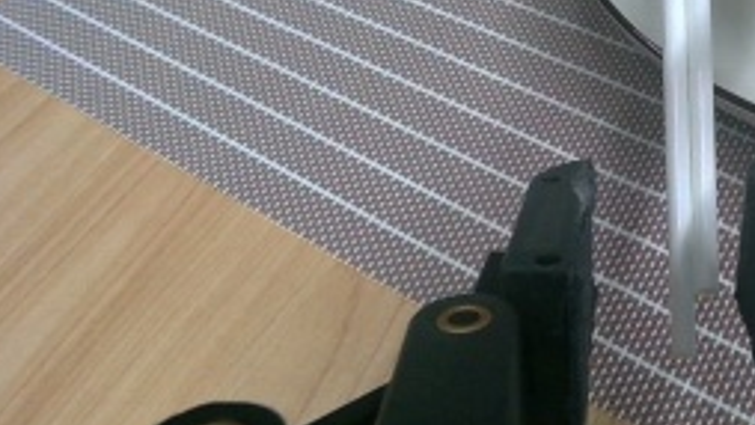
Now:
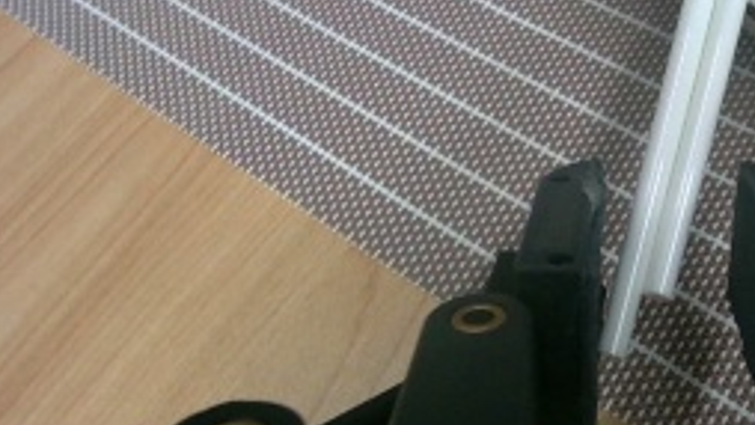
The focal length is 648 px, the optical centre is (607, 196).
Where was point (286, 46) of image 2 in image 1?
[277, 97]
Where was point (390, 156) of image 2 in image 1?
[370, 185]
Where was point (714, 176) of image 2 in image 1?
[643, 190]
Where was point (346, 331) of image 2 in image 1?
[335, 333]
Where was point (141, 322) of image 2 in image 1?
[152, 336]
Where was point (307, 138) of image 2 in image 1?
[297, 174]
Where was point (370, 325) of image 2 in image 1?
[355, 327]
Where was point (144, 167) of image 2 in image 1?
[152, 205]
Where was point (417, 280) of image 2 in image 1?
[395, 287]
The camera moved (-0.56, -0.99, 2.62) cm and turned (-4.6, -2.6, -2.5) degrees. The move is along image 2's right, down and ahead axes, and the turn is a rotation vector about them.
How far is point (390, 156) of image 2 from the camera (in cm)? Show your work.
In image 1: (370, 185)
Lens distortion: small
Without the rotation = (370, 185) rotated by (4.6, 2.6, 2.5) degrees = (404, 124)
Shift in y = 124 - 156 = -32 px
Pixels from centre = 124 - 196 = -72 px
Depth = (focal length * move down - pixels from centre * move ahead) / shift = (648 * (-0.99) - (-72) * 2.62) / (-32) = (-641.52 - (-188.64)) / (-32) = -452.88 / (-32) = 14.2 cm
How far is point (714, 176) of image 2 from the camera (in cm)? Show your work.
In image 1: (643, 190)
Lens distortion: small
Without the rotation = (643, 190) rotated by (4.6, 2.6, 2.5) degrees = (674, 140)
Shift in x = 674 - 714 = -40 px
Pixels from centre = 674 - 607 = 67 px
Depth = (focal length * move right - pixels from centre * move ahead) / shift = (648 * (-0.56) - 67 * 2.62) / (-40) = (-362.88 - 175.54) / (-40) = -538.42 / (-40) = 13.5 cm
